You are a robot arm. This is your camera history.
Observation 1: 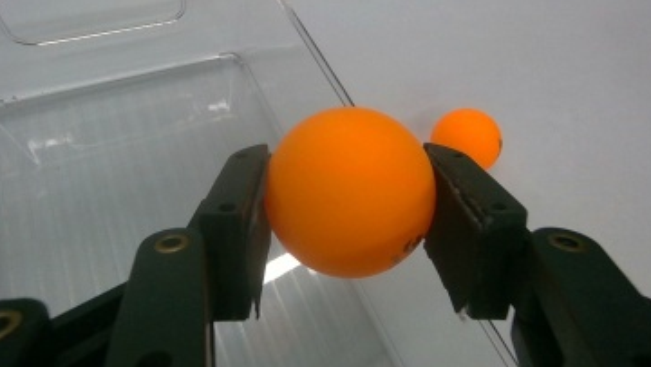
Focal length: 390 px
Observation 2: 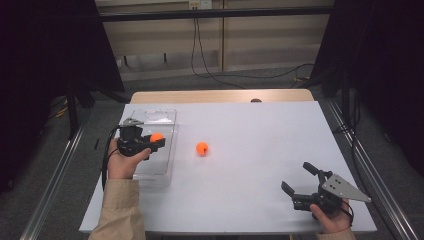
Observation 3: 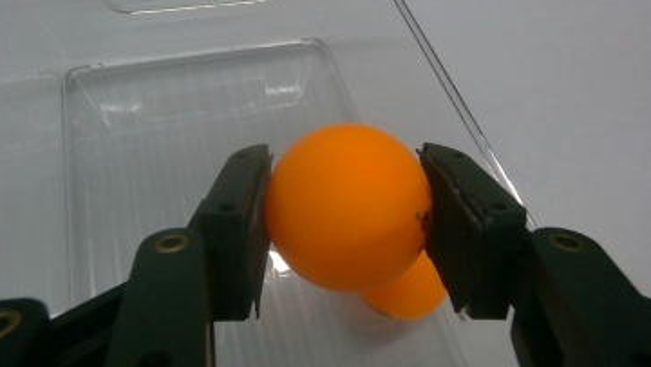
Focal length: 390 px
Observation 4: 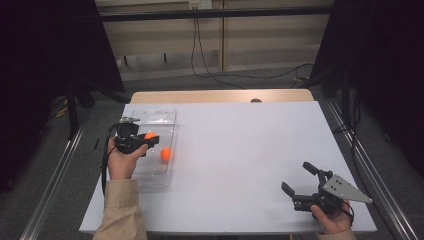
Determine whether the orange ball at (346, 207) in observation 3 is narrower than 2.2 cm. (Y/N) N
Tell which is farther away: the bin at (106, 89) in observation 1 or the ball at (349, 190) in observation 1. I think the bin.
